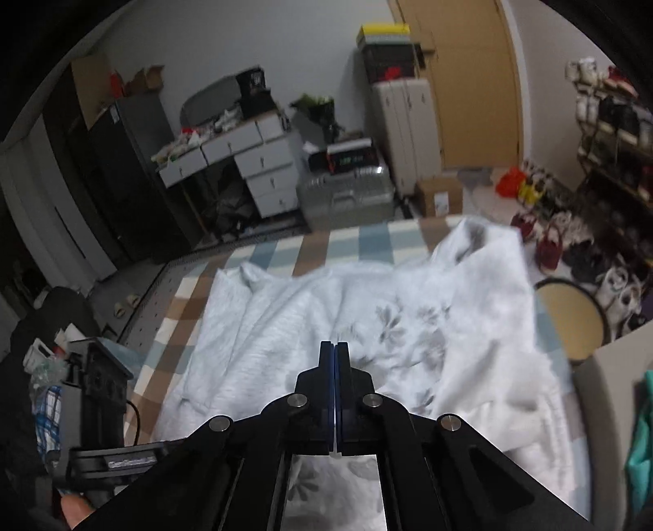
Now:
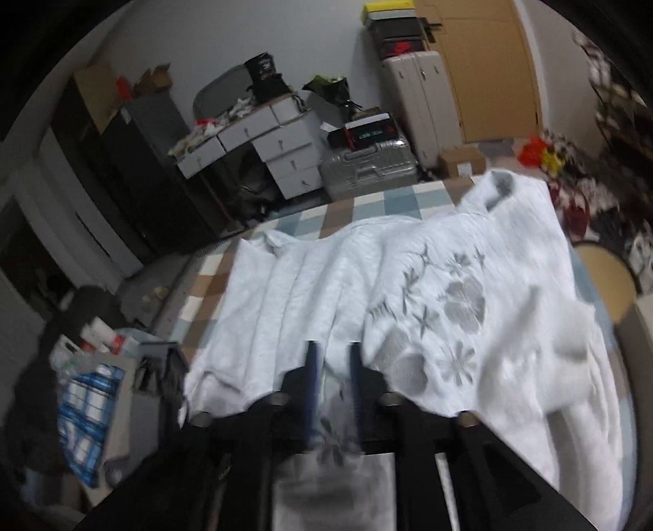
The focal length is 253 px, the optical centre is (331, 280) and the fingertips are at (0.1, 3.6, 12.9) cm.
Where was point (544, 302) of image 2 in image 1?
[502, 355]
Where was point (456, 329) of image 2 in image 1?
[417, 376]
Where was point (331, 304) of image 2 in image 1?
[303, 347]
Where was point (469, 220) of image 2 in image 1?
[437, 273]
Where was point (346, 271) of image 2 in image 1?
[319, 316]
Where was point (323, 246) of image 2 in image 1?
[296, 286]
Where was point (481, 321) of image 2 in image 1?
[440, 371]
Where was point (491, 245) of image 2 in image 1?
[457, 298]
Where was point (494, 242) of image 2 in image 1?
[460, 295]
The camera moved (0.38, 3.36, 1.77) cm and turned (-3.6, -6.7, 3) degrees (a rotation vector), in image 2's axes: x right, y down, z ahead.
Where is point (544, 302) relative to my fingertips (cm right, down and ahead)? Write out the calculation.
Same point in image 1: (502, 355)
Lens distortion: too large to triangulate
Depth by eye ≈ 16.9 cm
Right of the camera ≈ 19.4 cm
Down from the camera ≈ 1.9 cm
From the fingertips = (right, down, depth) - fingertips = (19.4, 1.9, 16.9) - (0.1, 3.6, 12.9) = (19.3, -1.7, 4.0) cm
Between the fingers? no
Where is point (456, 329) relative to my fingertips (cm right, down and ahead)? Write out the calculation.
Same point in image 1: (417, 376)
Lens distortion: too large to triangulate
Depth by eye ≈ 20.2 cm
Right of the camera ≈ 11.0 cm
Down from the camera ≈ 4.3 cm
From the fingertips = (right, down, depth) - fingertips = (11.0, 4.3, 20.2) - (0.1, 3.6, 12.9) = (10.9, 0.7, 7.3) cm
Between the fingers? no
